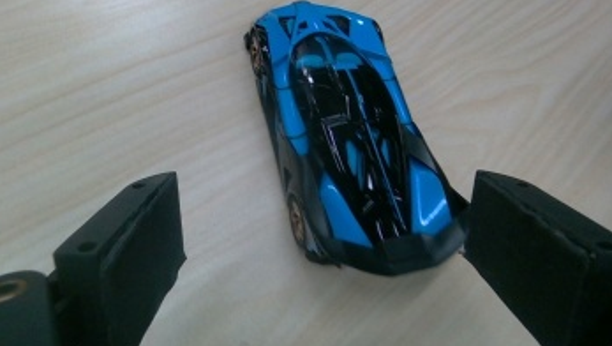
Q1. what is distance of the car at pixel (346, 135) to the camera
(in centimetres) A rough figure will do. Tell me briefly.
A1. The car at pixel (346, 135) has a depth from the camera of 16 centimetres.

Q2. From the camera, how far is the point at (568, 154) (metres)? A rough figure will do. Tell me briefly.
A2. The point at (568, 154) is at a depth of 0.22 metres.

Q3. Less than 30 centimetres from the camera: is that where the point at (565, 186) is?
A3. yes

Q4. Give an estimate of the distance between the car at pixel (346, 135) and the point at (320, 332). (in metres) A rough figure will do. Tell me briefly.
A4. The straight-line distance between the car at pixel (346, 135) and the point at (320, 332) is 0.08 metres.

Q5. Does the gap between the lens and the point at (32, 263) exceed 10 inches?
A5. no

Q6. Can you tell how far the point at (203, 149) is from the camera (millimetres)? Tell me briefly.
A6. The estimated depth of the point at (203, 149) from the camera is 176 millimetres.

